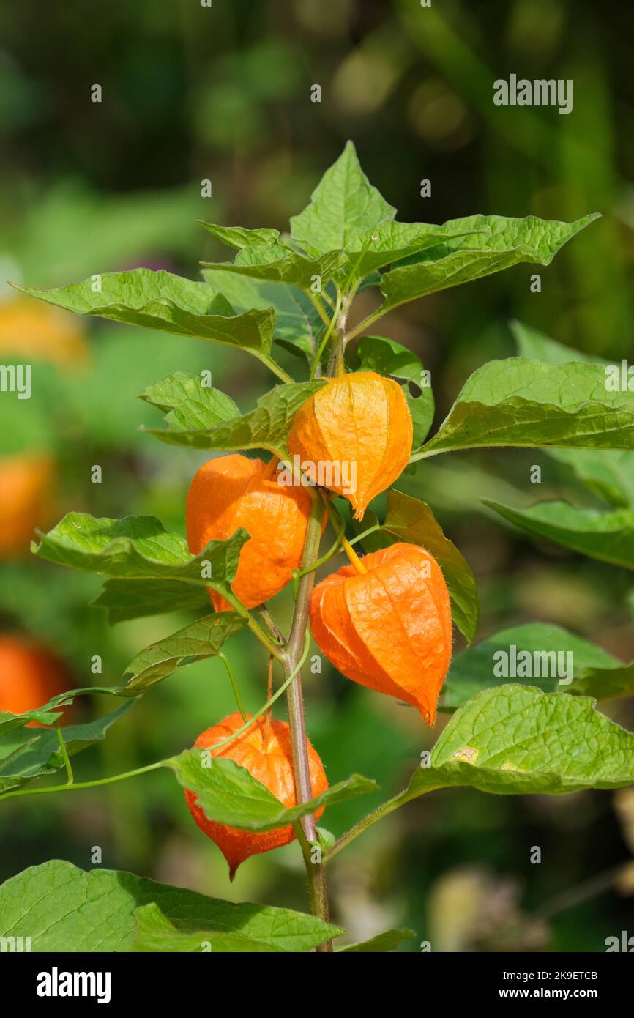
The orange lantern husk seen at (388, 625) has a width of 3.8 centimeters.
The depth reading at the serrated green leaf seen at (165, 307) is 45.2 centimeters.
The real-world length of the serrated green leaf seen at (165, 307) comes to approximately 7.2 centimeters.
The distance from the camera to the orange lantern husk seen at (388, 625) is 46.7 centimeters.
